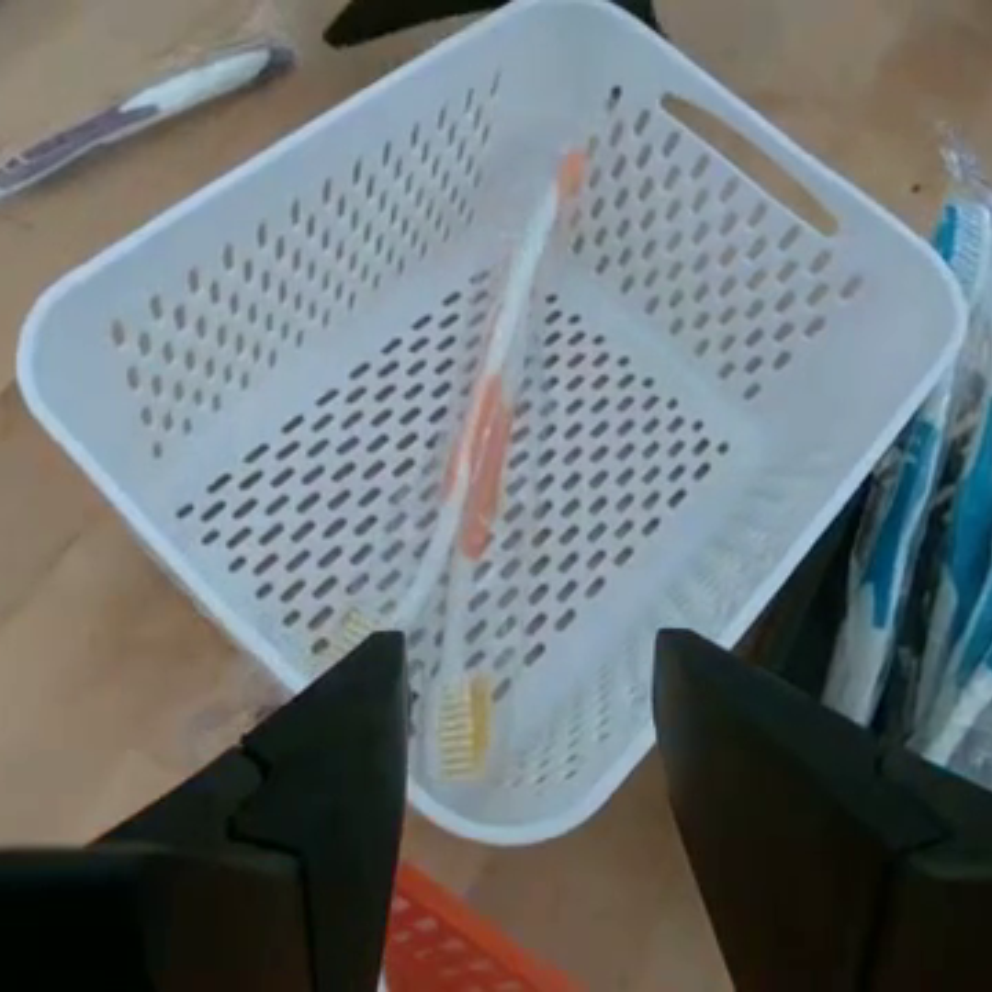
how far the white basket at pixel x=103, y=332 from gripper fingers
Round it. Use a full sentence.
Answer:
The separation between the fingertips and the white basket at pixel x=103, y=332 measures 13 cm.
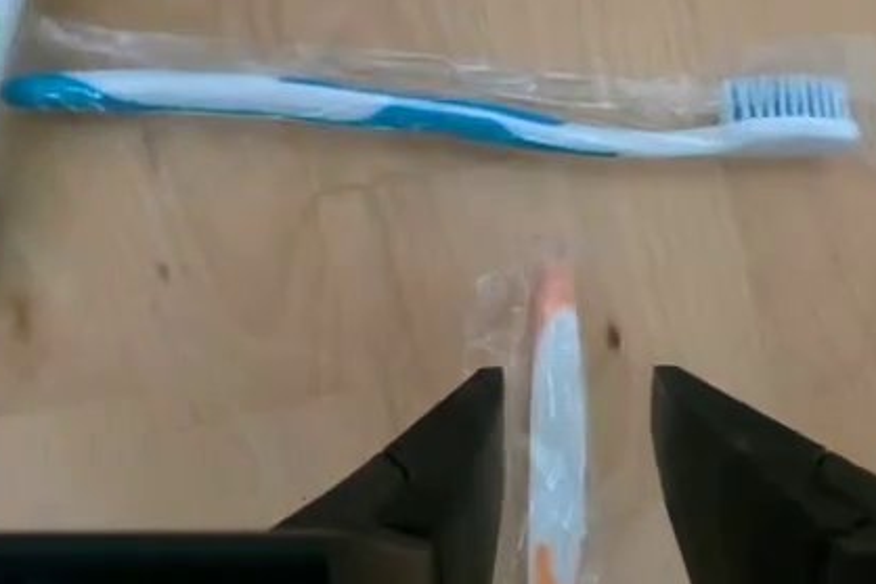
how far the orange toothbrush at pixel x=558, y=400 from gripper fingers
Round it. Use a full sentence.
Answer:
The separation between the fingertips and the orange toothbrush at pixel x=558, y=400 measures 5 cm.
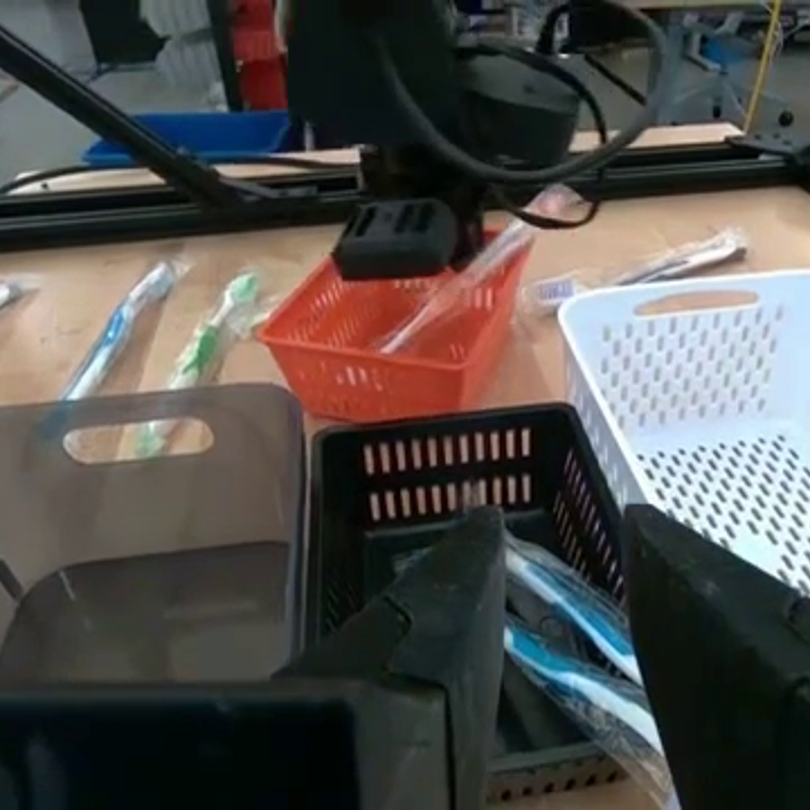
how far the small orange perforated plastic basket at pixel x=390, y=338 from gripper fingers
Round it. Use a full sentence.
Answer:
The separation between the fingertips and the small orange perforated plastic basket at pixel x=390, y=338 measures 29 cm.
